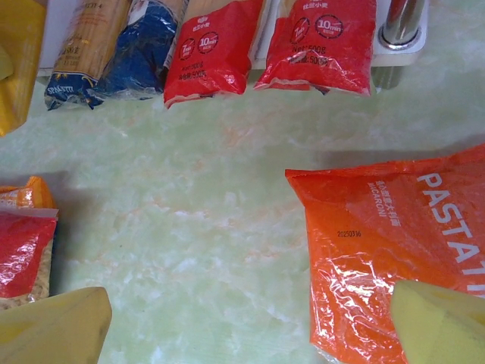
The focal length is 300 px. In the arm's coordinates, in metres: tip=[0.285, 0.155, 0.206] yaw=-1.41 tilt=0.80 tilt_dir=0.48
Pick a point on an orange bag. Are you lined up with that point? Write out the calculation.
Orange bag: pixel (379, 250)
Spot straight below the gripper: (310, 285)
Offset right in the picture: about 0.051 m
Offset up in the picture: about 0.022 m
Picture right, in the arm's axes = (cos(yaw), sin(yaw)) = (cos(-1.41), sin(-1.41)) = (0.160, -0.987)
Picture up, in the arm's axes = (-sin(yaw), cos(yaw)) = (0.987, 0.160)
Move = offset right * picture right + offset up * picture up = 0.051 * (0.160, -0.987) + 0.022 * (0.987, 0.160) = (0.030, -0.047) m
Target = tip + move = (0.285, 0.155) + (0.030, -0.047) = (0.315, 0.108) m
Length of the move = sqrt(0.030^2 + (-0.047)^2) = 0.056 m
Lined up (within 0.02 m)? 0.056 >= 0.02, so no
